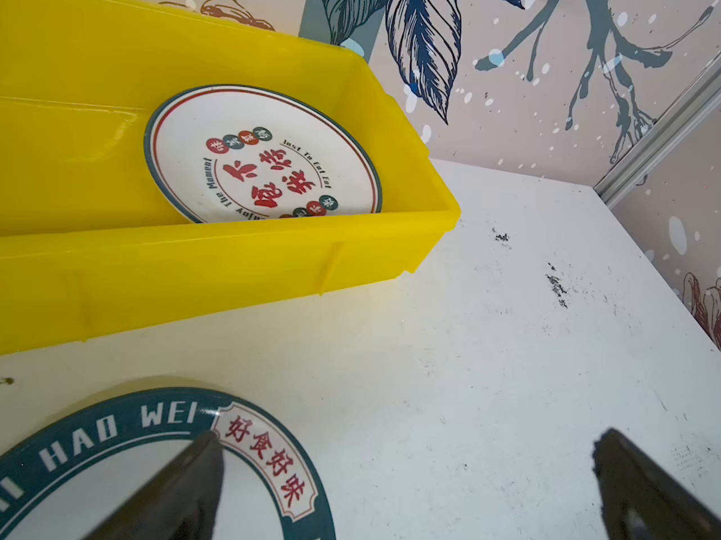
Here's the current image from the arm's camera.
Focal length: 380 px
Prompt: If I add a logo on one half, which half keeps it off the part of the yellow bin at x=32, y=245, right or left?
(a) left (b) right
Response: (b) right

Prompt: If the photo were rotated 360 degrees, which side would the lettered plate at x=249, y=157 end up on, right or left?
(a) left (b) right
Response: (a) left

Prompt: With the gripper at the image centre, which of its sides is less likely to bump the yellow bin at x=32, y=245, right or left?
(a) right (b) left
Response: (a) right

